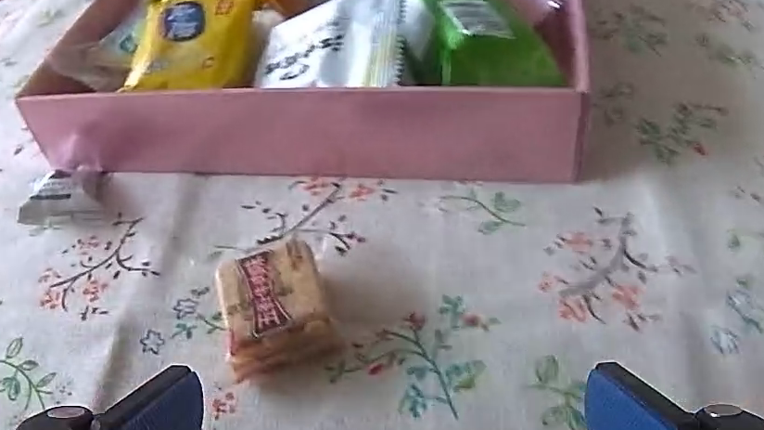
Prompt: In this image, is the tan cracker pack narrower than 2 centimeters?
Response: no

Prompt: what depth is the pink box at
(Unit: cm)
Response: 27.0

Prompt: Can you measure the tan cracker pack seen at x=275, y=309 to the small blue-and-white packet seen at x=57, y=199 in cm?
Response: 13.0

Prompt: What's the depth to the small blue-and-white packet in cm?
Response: 27.7

